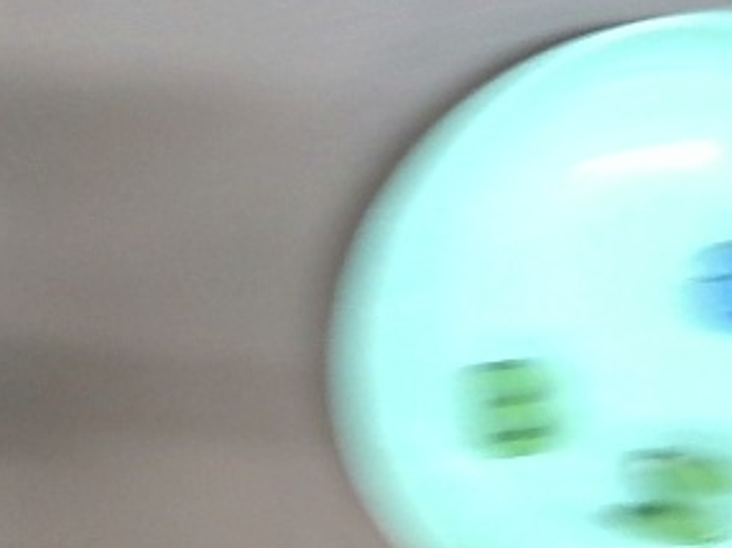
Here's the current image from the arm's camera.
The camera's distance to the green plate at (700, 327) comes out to 12.8 inches.
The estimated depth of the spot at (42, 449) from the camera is 12.5 inches.
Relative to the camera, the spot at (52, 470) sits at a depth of 12.6 inches.
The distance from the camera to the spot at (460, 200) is 12.0 inches.
